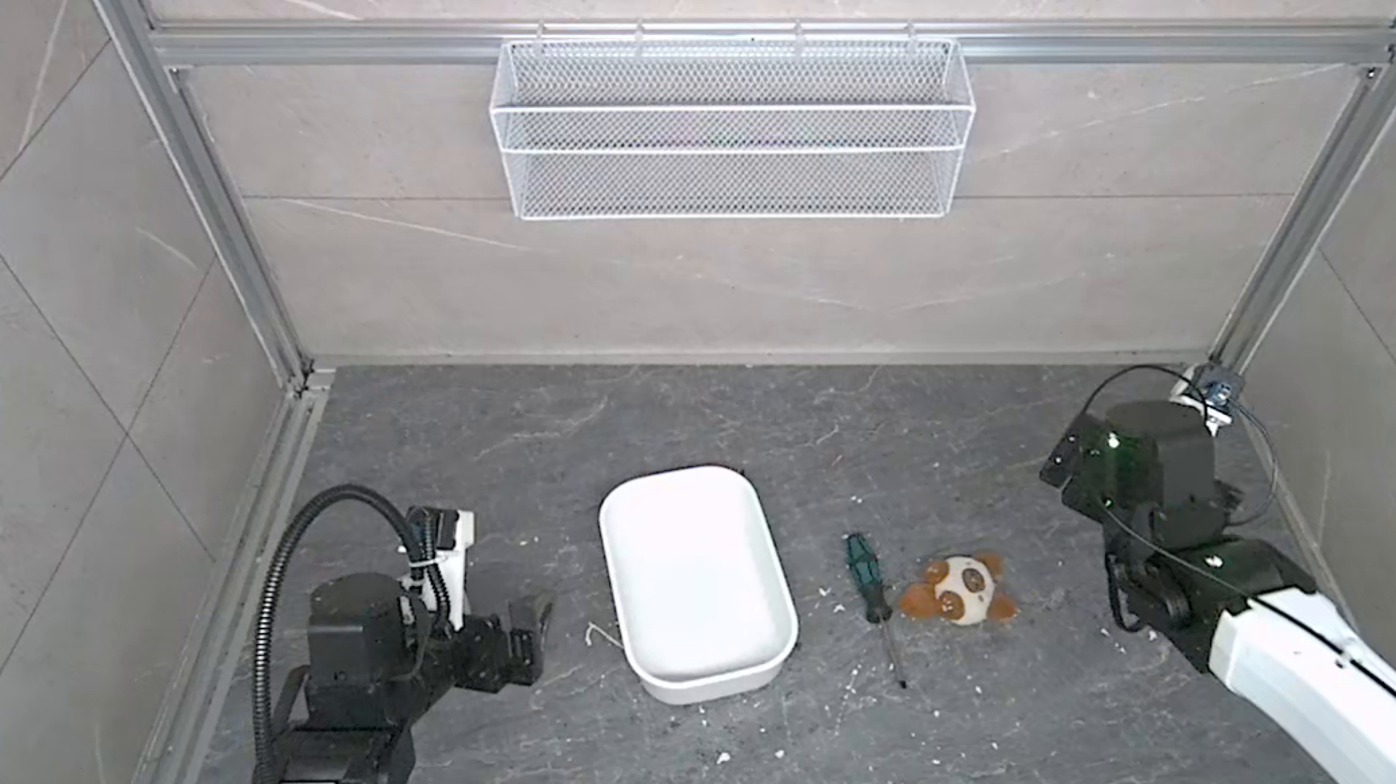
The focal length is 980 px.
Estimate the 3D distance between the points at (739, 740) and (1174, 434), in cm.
49.2
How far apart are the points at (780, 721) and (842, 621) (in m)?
0.126
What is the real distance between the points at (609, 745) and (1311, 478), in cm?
83.6
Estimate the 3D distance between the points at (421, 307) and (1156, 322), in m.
0.915
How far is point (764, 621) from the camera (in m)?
0.994
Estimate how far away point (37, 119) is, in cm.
80.9
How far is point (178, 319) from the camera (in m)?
1.030
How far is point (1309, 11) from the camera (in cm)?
93.0
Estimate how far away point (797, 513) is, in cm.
108.5
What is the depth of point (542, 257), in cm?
114.8
